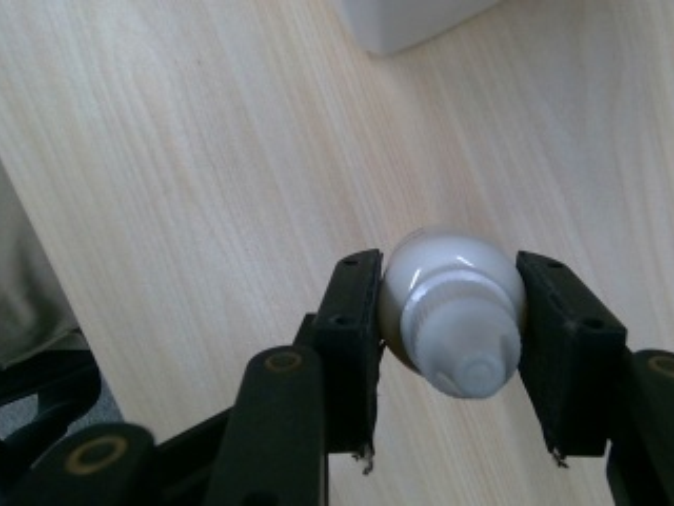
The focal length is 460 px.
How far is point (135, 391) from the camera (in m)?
0.21
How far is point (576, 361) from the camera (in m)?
0.07
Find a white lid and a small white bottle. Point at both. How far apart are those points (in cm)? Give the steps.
White lid: pixel (460, 321), depth: about 7.6 cm
Small white bottle: pixel (453, 294), depth: about 8.0 cm
Difference across the image: about 0.4 cm
Depth difference = 8.0 - 7.6 = 0.4 cm
Straight-line distance = sqrt(difference across the image^2 + depth difference^2) = sqrt(0.4^2 + 0.4^2) = 0.6 cm
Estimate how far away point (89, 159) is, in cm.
19.6
